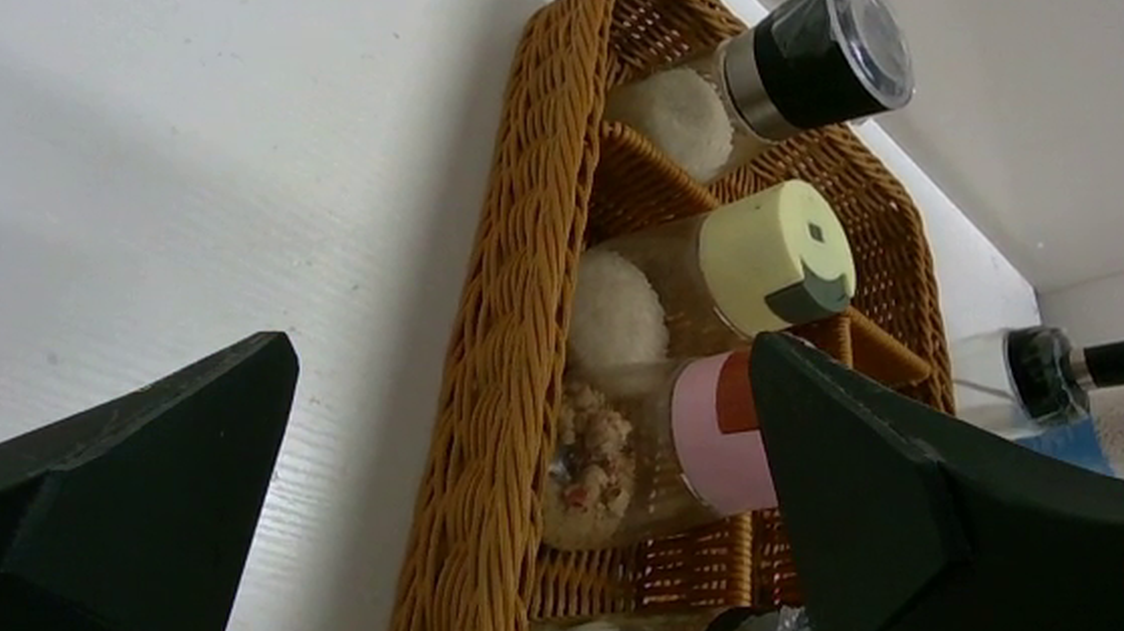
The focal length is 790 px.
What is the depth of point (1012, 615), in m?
0.067
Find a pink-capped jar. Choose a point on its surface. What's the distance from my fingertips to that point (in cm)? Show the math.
Where the fingertips would meet: pixel (519, 349), depth: about 14.9 cm
Pink-capped jar: pixel (660, 451), depth: about 23.1 cm
Forward = object depth - fingertip depth = 23.1 - 14.9 = 8.2 cm
Right of the fingertips: about 3.9 cm
Down from the fingertips: about 3.9 cm
Total distance = sqrt(forward^2 + right^2 + down^2) = sqrt(8.2^2 + 3.9^2 + 3.9^2) = 9.9 cm
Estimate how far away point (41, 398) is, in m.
0.198
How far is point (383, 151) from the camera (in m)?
0.300
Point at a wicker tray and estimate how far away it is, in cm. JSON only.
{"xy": [580, 179], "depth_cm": 28.1}
